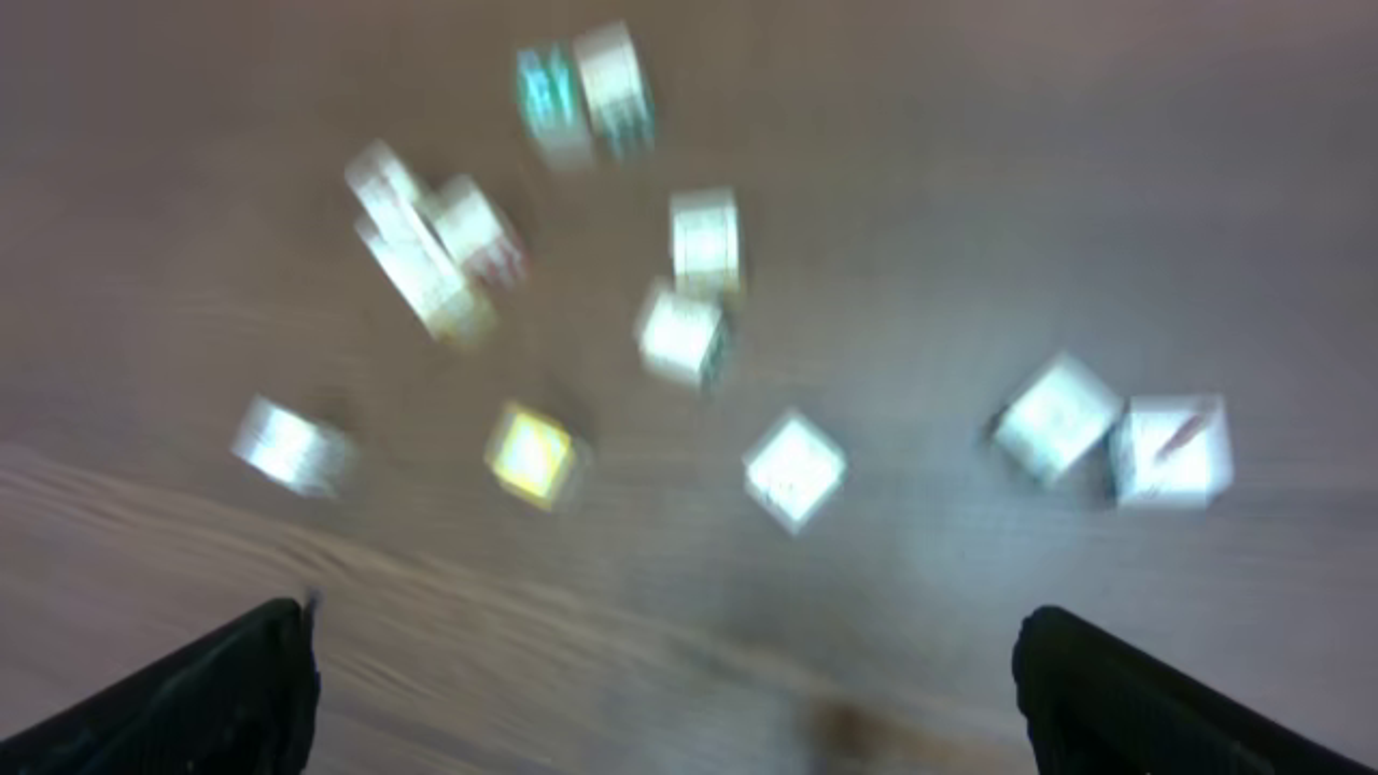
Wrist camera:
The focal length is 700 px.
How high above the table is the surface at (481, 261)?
around 0.9 inches

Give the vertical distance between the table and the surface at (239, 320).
around 0.0 inches

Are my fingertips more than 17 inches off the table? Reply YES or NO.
NO

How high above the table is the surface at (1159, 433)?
around 1.2 inches

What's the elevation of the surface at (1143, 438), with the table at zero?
around 1.2 inches

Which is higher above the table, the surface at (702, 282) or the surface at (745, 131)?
the surface at (702, 282)

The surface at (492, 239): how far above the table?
around 1.1 inches

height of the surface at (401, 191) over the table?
around 1.2 inches

